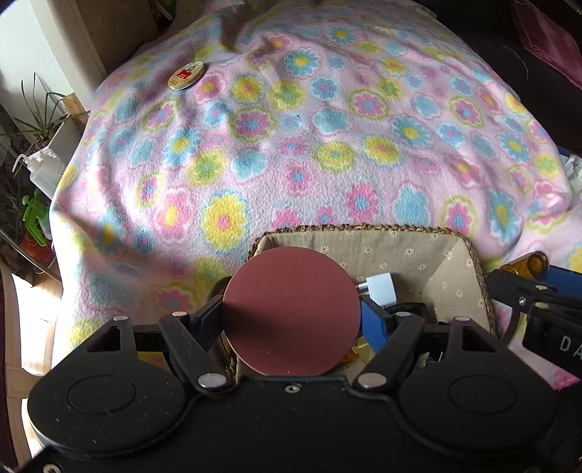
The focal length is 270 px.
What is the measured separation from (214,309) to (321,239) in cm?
16.3

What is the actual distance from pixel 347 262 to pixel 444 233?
0.110 m

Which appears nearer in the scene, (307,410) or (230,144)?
(307,410)

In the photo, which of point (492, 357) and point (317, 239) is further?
point (317, 239)

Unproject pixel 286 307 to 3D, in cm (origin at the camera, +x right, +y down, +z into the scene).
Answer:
(-0.4, 3.5, 13.2)

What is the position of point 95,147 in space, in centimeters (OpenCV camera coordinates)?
(-32.5, -14.7, 34.0)

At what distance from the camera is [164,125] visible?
14.32 inches

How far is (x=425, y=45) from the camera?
17.74 inches

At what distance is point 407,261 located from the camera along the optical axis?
28.1cm

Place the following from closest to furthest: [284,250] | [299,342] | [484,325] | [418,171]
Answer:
1. [299,342]
2. [284,250]
3. [484,325]
4. [418,171]

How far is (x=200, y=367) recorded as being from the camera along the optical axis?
0.064 meters

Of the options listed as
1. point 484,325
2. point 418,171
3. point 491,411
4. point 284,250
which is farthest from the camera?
point 418,171

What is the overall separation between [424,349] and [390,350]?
0.026 m

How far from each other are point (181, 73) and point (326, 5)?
0.517 metres

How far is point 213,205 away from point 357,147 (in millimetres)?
187

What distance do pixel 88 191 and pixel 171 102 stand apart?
0.200 m

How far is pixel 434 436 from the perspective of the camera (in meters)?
0.038

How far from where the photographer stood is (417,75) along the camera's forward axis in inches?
15.72

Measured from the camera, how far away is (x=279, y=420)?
0.157 feet

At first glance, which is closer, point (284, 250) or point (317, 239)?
point (284, 250)

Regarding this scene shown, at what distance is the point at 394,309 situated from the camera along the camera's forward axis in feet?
0.913

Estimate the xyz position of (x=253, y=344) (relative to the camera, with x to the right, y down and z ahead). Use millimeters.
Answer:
(-19, 53, 124)

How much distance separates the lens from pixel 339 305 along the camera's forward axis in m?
0.132
